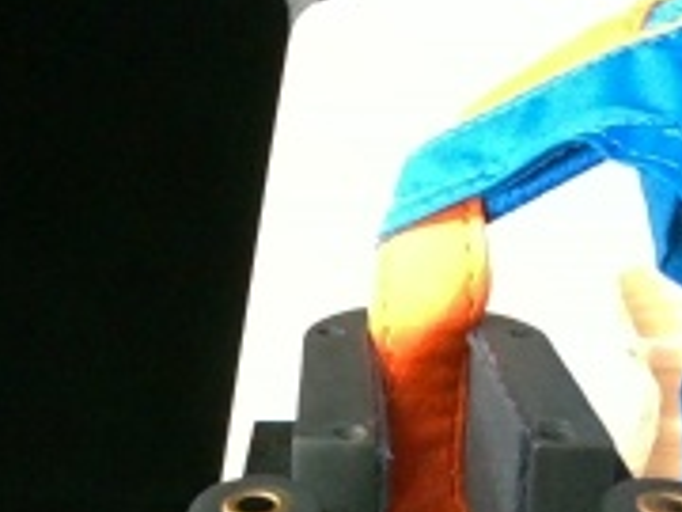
How far is the surface at (308, 210) from where the picture was taken? Reply in plain English.
=> I'd say 0.65 metres.
Distance between the surface at (157, 438) and the surface at (134, 58) please
Reply in plain English.
=> Straight line: 0.64 metres.
Find the depth of the surface at (536, 233). Reply in plain English.
=> Roughly 0.48 metres from the viewpoint.
